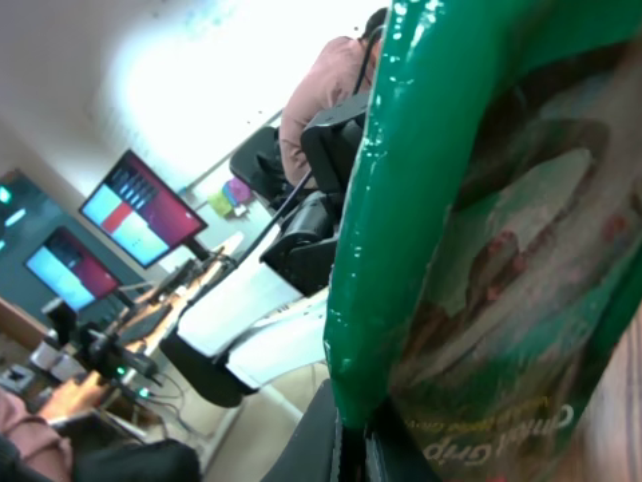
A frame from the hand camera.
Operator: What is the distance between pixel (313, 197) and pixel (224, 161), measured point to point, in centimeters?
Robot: The distance is about 261 cm.
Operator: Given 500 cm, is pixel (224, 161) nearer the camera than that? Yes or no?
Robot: Yes.
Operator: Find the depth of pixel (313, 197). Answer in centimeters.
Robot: Pixel (313, 197) sits about 38 cm away.
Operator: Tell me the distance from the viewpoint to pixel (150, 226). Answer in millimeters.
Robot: That's 1573 mm.
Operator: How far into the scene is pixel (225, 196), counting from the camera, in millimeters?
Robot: 2970 mm or so.
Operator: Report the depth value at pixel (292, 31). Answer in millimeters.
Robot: Somewhere near 2330 mm.
